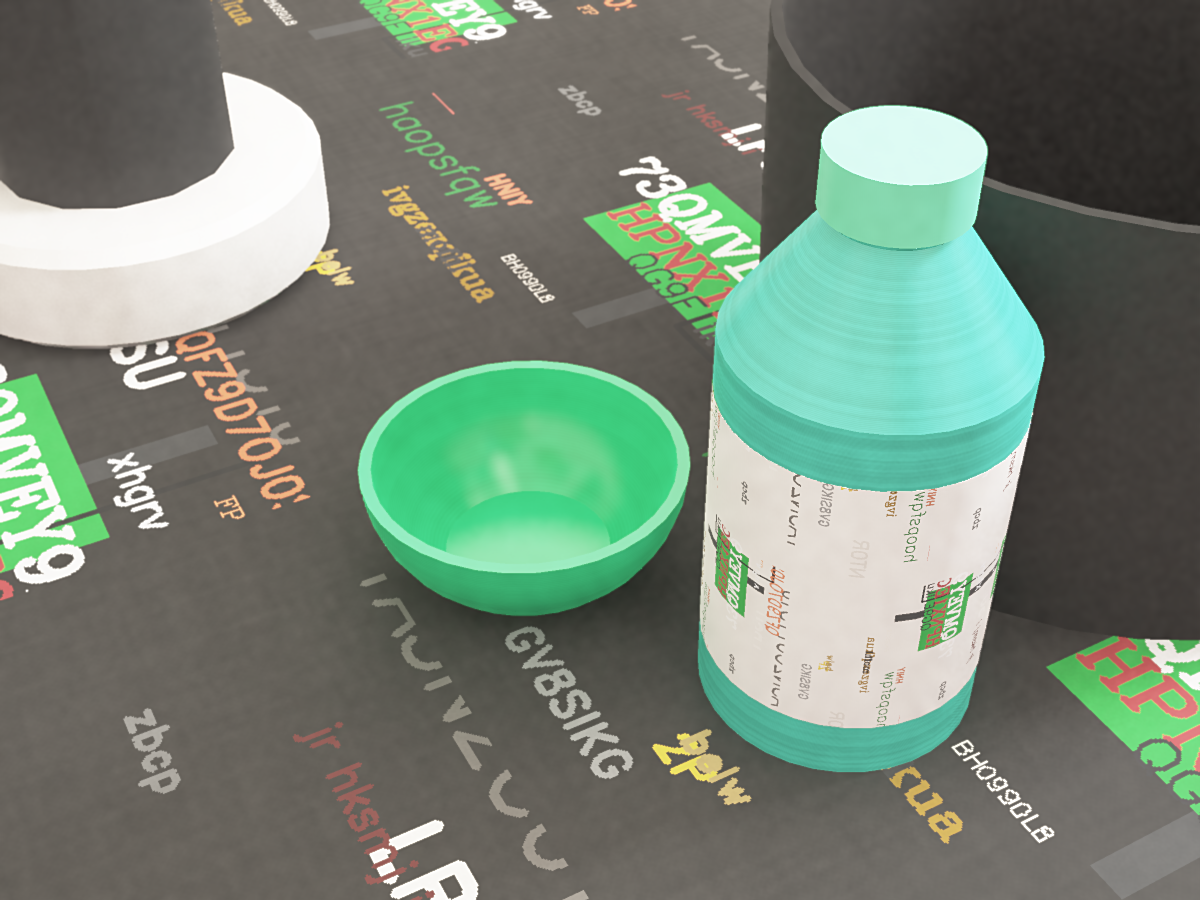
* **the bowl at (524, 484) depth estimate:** 42cm.
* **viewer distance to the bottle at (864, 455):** 29cm.
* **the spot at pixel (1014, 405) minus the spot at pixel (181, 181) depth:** -18cm.
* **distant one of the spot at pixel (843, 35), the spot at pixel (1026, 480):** The spot at pixel (843, 35).
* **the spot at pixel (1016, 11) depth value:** 48cm.
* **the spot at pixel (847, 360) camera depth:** 29cm.
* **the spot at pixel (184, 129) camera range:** 47cm.
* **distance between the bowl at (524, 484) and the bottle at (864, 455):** 14cm.
